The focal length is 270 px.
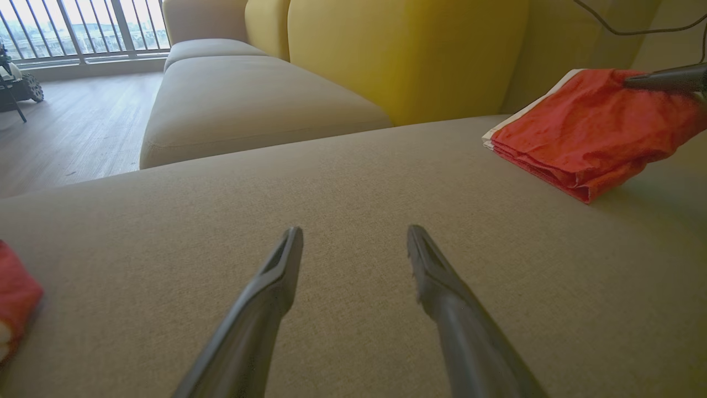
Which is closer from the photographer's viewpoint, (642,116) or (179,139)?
(642,116)

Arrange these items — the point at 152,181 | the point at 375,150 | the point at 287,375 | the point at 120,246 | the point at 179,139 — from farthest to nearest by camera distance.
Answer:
the point at 179,139, the point at 375,150, the point at 152,181, the point at 120,246, the point at 287,375

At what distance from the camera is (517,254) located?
0.707ft

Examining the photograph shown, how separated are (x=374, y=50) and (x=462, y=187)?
646mm

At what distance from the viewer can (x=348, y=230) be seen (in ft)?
0.740

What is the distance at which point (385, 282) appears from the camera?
0.612 ft

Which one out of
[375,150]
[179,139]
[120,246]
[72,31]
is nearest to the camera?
[120,246]

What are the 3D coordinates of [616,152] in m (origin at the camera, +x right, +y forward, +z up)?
(0.276, 0.272, 0.061)

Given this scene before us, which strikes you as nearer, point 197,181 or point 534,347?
point 534,347

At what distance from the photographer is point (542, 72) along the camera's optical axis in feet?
2.218

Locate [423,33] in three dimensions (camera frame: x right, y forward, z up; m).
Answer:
(0.161, 0.609, 0.407)

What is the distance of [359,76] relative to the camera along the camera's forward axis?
86.5cm

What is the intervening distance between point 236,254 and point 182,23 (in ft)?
9.442

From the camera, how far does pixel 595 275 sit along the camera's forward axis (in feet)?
0.675

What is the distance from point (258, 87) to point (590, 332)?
0.844 metres

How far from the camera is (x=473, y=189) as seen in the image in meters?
0.285

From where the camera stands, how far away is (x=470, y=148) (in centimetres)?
37.8

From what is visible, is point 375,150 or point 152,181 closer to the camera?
point 152,181

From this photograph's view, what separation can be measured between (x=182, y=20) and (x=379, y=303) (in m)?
2.961

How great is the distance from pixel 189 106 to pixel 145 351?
615 mm

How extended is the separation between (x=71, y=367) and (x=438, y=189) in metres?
0.300

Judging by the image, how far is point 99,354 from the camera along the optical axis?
139 mm

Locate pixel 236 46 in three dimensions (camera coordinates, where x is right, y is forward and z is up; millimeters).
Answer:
(-753, 1695, 1052)
